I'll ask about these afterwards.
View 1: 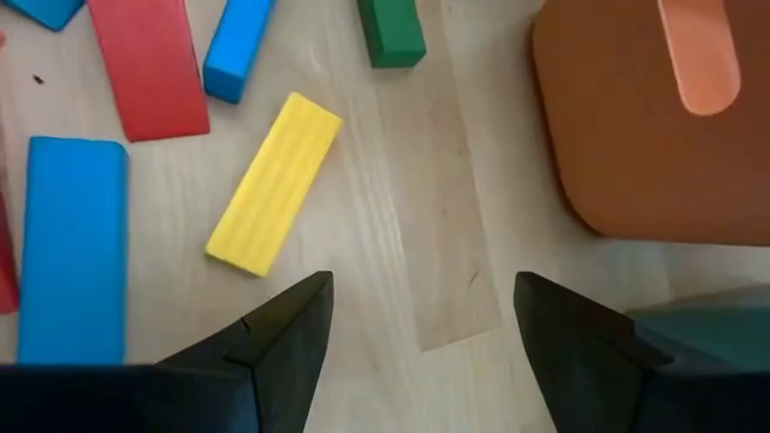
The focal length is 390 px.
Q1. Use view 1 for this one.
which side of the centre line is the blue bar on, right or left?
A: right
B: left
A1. B

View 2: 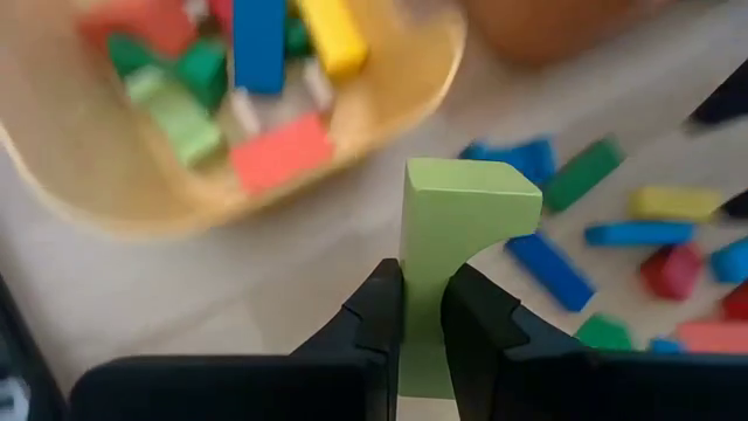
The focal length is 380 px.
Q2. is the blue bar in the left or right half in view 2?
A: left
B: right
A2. B

